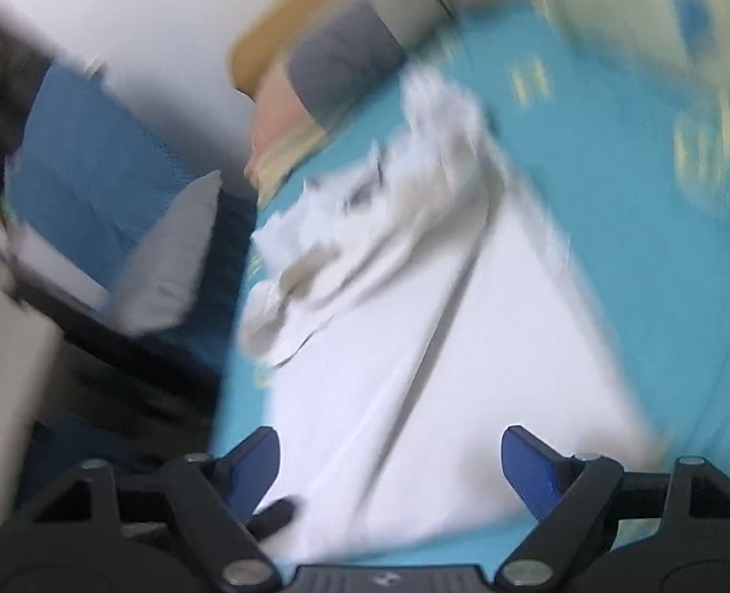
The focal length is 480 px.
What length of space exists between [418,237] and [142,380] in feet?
2.378

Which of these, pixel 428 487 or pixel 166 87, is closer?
pixel 428 487

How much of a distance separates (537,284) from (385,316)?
0.113 metres

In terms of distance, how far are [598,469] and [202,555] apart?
0.076m

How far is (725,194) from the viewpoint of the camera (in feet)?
0.712

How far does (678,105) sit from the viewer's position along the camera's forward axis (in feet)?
0.892

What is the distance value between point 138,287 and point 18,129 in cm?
96.6

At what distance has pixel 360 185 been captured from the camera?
0.422m

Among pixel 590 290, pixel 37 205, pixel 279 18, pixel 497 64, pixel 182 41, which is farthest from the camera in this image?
pixel 37 205

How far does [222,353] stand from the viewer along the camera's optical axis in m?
0.959

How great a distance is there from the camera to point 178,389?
0.907 meters

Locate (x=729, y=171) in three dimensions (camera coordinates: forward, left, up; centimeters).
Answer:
(22.1, -21.8, 8.0)

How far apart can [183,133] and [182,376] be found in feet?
2.302

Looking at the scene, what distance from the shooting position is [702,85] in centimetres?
24.6

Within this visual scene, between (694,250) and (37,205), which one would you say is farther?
(37,205)

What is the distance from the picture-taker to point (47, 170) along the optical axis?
3.585ft

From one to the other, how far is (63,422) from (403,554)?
1.126 m

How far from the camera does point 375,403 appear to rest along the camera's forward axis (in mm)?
297

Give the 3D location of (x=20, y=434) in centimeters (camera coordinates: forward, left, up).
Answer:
(58.9, 54.8, -20.6)

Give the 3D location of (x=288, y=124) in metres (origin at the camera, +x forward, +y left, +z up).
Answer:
(0.664, 0.113, 0.251)

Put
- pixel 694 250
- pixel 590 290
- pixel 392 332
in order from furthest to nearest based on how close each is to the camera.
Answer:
pixel 392 332 > pixel 590 290 > pixel 694 250

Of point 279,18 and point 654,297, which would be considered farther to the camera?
point 279,18

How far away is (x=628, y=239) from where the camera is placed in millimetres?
251
